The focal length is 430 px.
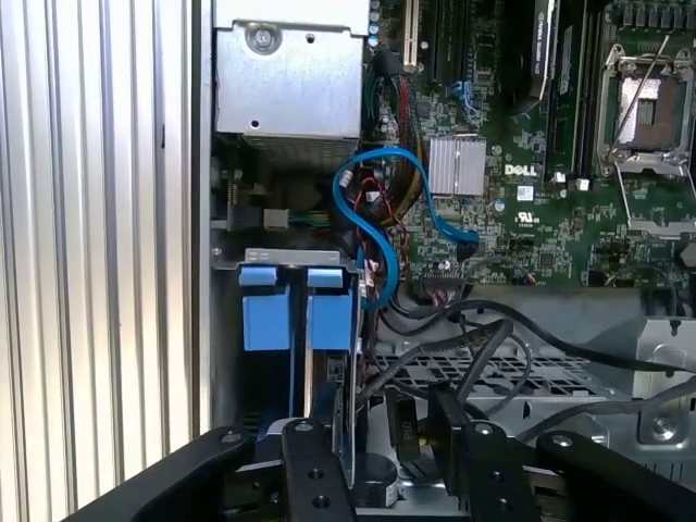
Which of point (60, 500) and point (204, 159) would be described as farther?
point (60, 500)

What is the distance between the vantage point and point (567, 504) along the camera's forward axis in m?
0.096

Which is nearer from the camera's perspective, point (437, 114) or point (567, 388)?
point (567, 388)

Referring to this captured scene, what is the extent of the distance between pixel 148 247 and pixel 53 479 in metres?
0.209

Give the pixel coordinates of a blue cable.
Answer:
(373, 232)

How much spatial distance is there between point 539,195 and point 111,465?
41.7 cm

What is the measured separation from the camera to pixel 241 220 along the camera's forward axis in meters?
0.212

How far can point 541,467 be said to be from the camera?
0.101 meters

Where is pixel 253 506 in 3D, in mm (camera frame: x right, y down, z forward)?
(-22, 57, 102)

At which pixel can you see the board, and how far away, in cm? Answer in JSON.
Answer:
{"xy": [539, 164], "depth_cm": 34.2}

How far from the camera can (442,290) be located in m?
0.342

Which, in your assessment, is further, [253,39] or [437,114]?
[437,114]

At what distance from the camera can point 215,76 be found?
180 millimetres

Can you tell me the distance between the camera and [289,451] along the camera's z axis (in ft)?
0.316

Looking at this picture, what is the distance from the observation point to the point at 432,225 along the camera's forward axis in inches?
13.29

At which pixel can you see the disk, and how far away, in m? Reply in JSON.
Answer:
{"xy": [334, 322], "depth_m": 0.204}

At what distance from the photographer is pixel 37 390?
343 mm

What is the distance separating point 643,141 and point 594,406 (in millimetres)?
227

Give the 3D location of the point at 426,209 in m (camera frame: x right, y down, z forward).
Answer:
(0.062, -0.045, 0.338)

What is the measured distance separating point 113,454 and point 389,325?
25.3 cm
